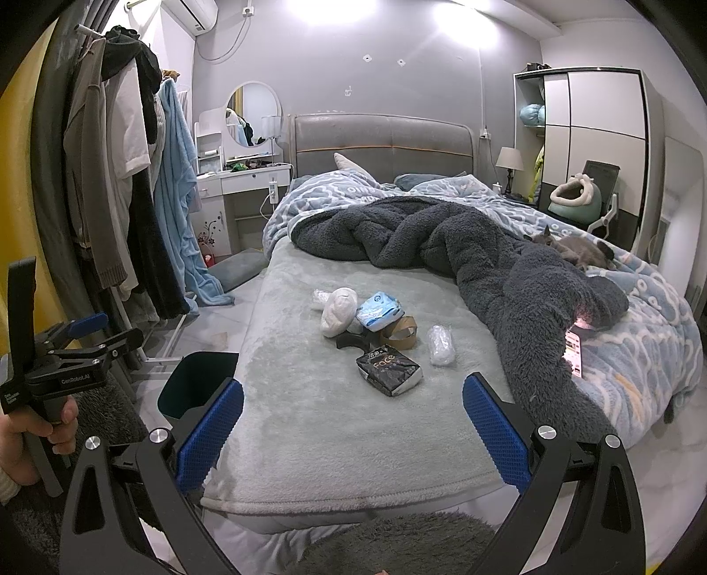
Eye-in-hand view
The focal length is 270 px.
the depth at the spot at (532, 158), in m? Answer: 2.040 meters
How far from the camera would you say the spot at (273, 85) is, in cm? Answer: 153.3 centimeters
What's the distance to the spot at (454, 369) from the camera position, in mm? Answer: 338 millimeters
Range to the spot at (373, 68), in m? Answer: 1.590 meters
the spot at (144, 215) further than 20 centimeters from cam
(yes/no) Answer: yes
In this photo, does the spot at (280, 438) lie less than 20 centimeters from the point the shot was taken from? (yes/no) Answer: no
